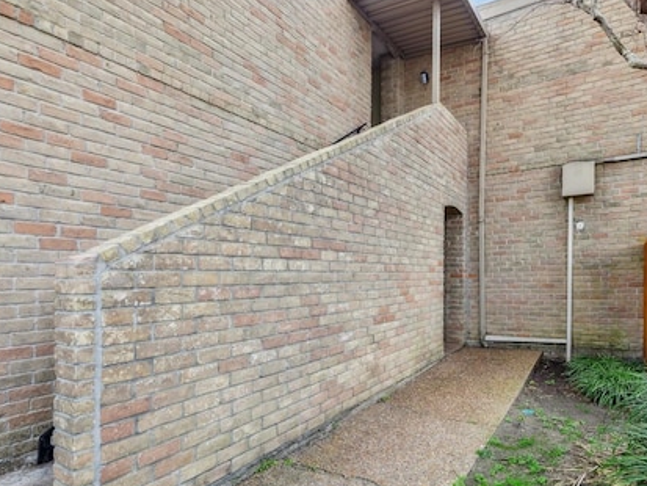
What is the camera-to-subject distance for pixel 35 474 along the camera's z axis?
262cm

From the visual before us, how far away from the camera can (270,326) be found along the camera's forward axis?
9.48ft

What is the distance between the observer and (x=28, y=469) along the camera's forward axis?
271 centimetres

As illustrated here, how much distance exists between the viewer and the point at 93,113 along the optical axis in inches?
133

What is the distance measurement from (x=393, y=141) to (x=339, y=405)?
2.69 m

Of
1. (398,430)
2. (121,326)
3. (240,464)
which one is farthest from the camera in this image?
(398,430)

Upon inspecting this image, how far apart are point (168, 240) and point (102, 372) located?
0.68 meters

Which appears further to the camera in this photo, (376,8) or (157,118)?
(376,8)

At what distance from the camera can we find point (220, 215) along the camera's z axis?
256cm

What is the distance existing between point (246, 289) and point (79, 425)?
110 centimetres

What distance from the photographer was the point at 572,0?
4284 millimetres

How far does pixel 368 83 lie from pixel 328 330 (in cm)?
472

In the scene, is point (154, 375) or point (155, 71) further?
point (155, 71)

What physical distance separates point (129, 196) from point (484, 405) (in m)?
3.59

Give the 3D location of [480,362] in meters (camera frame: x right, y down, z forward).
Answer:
(2.17, 1.65, 5.50)

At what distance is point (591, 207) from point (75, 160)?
244 inches

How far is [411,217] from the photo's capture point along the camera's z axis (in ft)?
15.9

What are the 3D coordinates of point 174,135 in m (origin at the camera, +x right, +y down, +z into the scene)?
(-1.25, -0.92, 3.94)

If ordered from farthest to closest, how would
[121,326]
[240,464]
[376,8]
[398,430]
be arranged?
[376,8] > [398,430] > [240,464] > [121,326]

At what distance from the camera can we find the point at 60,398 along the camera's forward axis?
6.38 feet

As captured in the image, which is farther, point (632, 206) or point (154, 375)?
point (632, 206)

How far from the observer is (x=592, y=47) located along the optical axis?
19.8 feet

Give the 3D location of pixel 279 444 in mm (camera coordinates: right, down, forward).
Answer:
(-287, 1391, 2906)
